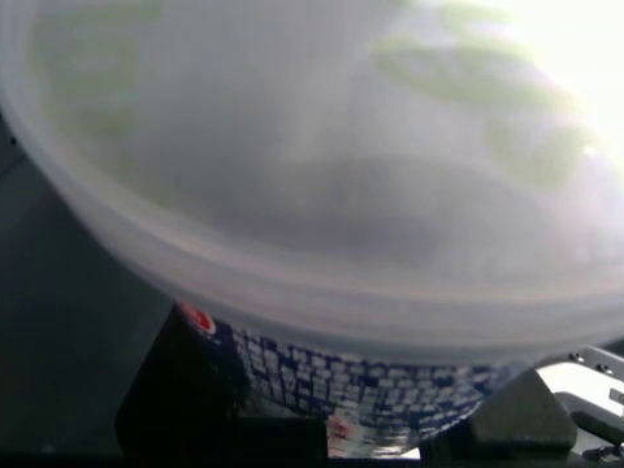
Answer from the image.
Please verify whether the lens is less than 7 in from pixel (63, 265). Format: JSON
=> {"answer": false}
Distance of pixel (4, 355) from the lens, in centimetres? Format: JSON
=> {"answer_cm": 23.6}
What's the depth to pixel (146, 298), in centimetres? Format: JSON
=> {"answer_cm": 26.7}
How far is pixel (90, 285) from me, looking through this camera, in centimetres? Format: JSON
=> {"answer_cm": 26.5}
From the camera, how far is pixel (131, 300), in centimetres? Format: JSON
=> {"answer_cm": 26.4}
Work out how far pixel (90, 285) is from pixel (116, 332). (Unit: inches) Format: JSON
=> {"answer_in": 1.5}
